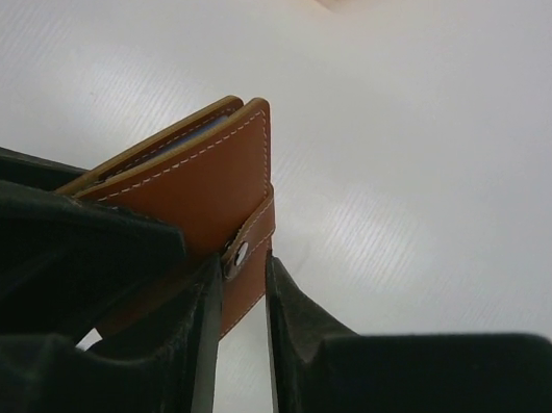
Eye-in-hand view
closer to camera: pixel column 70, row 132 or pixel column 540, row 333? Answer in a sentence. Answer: Pixel column 70, row 132 is closest.
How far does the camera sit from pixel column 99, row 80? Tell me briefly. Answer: 34.1 cm or so.
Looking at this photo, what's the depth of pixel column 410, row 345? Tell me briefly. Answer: Roughly 3.4 cm from the viewpoint.
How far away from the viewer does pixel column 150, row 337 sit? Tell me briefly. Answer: Somewhere near 7.8 cm.
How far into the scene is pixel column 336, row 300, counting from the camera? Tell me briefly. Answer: Estimated at 37.5 cm.
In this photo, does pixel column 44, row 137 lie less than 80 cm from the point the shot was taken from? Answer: yes
